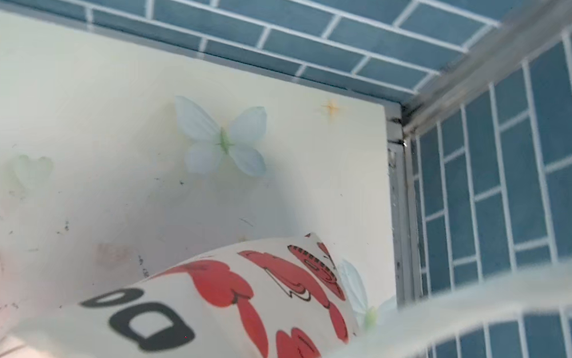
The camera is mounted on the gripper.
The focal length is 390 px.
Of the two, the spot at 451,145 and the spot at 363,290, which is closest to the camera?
the spot at 363,290
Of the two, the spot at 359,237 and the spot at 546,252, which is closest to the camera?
the spot at 546,252
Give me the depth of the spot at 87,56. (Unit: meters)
around 0.388 meters
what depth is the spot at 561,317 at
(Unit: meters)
around 0.357 meters
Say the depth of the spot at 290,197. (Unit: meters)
around 0.430 meters
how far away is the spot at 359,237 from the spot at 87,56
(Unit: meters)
around 0.342 meters
